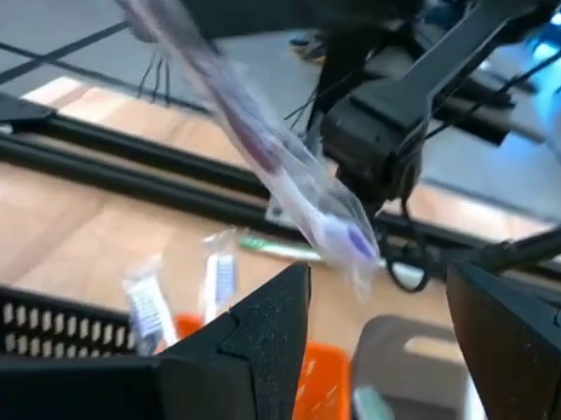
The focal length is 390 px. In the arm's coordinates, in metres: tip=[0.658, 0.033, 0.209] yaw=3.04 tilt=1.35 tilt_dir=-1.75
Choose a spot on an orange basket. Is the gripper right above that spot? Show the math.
Orange basket: at (325, 379)
Where the gripper would land: below the image
Error right in the image ≈ 0.026 m
Error up in the image ≈ 0.068 m
Image right, in the arm's axes = (cos(yaw), sin(yaw)) = (cos(3.04), sin(3.04)) = (-0.995, 0.101)
Image up, in the arm's axes = (-sin(yaw), cos(yaw)) = (-0.101, -0.995)
Move = error right · image right + error up · image up = 0.026 · (-0.995, 0.101) + 0.068 · (-0.101, -0.995) = (-0.033, -0.065) m
New position = tip + move = (0.658, 0.033) + (-0.033, -0.065) = (0.625, -0.032) m
Distance to move = √((-0.033)² + (-0.065)²) = 0.073 m
Lined up (within 0.02 m)? 0.073 ≥ 0.02, so no
